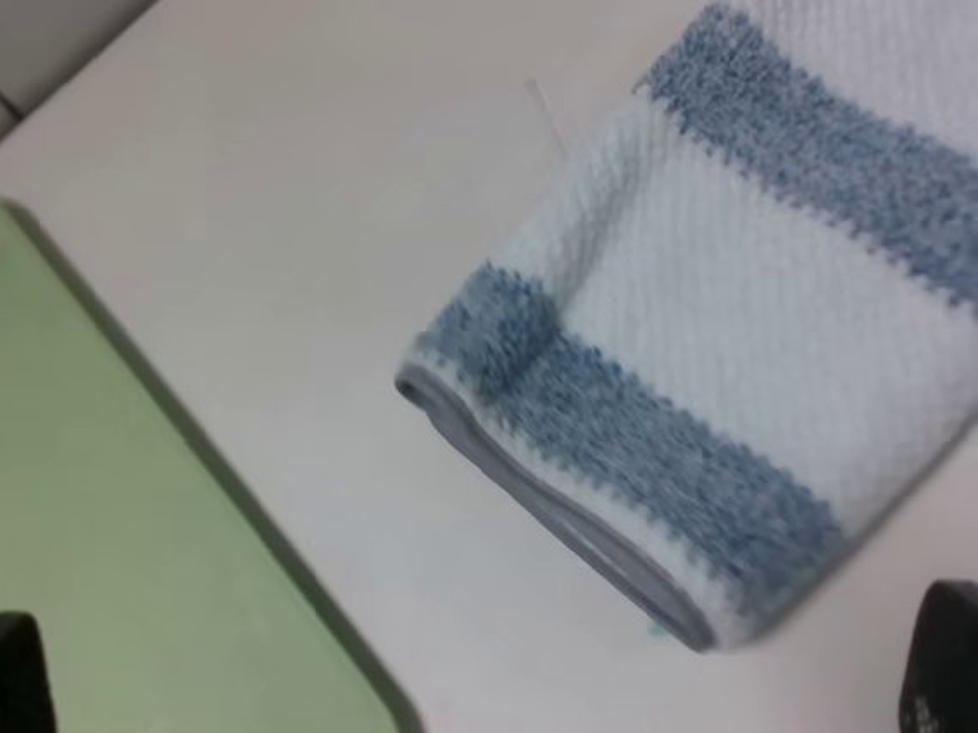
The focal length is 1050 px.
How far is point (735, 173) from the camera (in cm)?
39.5
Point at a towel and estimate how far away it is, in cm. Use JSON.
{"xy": [711, 361], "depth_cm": 37.5}
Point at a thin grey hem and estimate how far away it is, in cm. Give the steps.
Location: (611, 556)
Endpoints: (398, 374), (714, 642)
Span in the image = √((714 - 398)² + (642 - 374)²) = 414 px
True span ≈ 14.5 cm
Depth = focal length × true span / span in the image = 1050 × 14.5 / 414 = 36.8 cm
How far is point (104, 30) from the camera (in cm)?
54.9
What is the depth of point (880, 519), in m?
0.378
